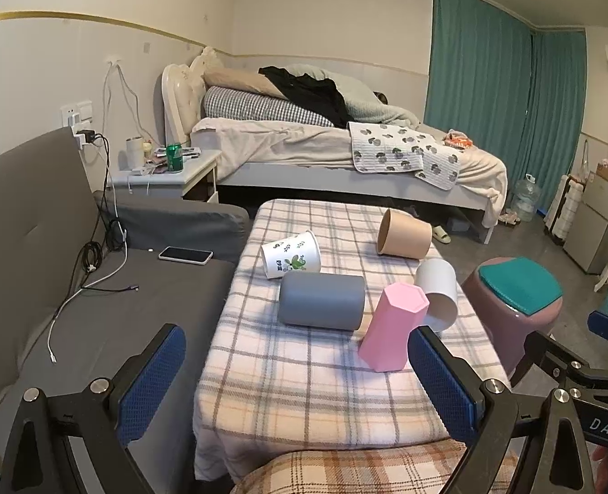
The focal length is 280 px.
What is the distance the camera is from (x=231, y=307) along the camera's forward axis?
376 mm

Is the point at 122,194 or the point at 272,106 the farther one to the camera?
the point at 272,106

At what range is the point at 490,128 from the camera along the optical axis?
8.735 feet

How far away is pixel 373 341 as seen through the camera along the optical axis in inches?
11.68

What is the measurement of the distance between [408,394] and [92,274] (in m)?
0.870

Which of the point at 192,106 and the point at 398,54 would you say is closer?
the point at 192,106

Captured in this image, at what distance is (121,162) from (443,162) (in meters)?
1.685

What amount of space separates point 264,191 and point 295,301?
140.6cm

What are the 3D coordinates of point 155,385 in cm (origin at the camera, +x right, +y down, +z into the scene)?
(-5.0, 4.7, 7.6)

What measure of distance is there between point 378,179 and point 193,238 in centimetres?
107.8

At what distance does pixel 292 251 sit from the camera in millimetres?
416

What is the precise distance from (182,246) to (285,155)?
0.851m

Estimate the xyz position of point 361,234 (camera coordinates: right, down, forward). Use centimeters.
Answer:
(12.4, -2.8, 59.8)

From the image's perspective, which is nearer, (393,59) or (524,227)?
(524,227)

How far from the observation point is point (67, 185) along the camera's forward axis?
59.0cm

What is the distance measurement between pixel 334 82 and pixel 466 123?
197.3 cm

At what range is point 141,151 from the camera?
3.346 feet

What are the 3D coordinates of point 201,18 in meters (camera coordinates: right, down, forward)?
(-0.747, -1.708, 1.451)

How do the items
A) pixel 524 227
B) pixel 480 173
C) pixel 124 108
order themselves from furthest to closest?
pixel 524 227 → pixel 480 173 → pixel 124 108

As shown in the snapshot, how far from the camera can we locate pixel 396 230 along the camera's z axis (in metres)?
0.480

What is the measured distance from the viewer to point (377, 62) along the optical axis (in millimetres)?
2411

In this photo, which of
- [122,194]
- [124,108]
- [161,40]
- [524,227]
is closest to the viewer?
[122,194]

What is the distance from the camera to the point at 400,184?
59.13 inches
